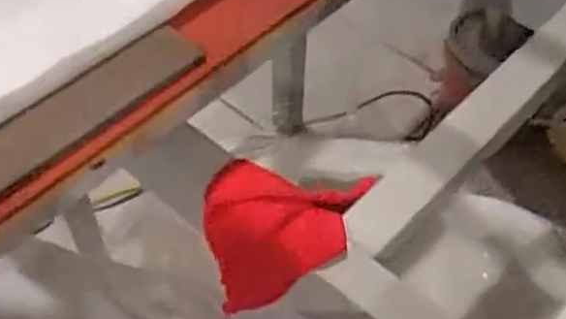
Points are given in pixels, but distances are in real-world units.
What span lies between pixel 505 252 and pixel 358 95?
0.887 m

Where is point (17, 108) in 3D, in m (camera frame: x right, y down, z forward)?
(-0.162, -0.031, 0.441)

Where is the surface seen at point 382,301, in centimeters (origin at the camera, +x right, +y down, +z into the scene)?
(6.8, 9.7, 49.2)

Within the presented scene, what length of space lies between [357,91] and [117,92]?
119.7 cm

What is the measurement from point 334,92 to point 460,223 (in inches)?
34.87

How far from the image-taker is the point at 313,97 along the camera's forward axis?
1.629m

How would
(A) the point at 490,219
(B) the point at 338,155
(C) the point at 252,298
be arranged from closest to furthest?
(C) the point at 252,298
(A) the point at 490,219
(B) the point at 338,155

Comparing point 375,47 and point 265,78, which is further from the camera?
point 375,47

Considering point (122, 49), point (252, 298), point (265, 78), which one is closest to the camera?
point (122, 49)

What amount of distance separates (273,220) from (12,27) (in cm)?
23.7

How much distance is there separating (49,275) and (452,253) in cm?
43.0

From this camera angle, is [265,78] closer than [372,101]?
Yes

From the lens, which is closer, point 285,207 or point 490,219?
point 285,207

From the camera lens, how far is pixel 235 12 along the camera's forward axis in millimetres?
535

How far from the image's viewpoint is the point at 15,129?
0.448m

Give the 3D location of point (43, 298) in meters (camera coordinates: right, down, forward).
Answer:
(-0.228, 0.132, 0.686)

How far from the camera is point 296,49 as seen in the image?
1.173 metres

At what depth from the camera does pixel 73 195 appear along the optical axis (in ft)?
1.470

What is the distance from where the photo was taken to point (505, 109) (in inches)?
23.65

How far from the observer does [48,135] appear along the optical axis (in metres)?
0.464

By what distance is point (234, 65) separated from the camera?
1.661 ft

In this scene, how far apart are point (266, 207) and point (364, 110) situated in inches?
46.54

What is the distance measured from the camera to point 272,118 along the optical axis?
1318 mm
